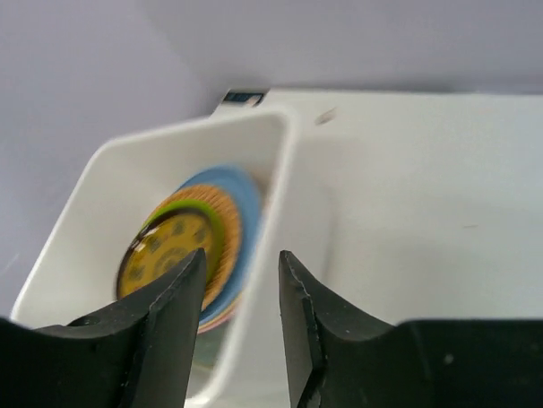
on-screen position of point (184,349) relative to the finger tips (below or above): below
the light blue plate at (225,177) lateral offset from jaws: left 33 millimeters
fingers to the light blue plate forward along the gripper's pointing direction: 226 millimeters
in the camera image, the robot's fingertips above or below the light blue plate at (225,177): below
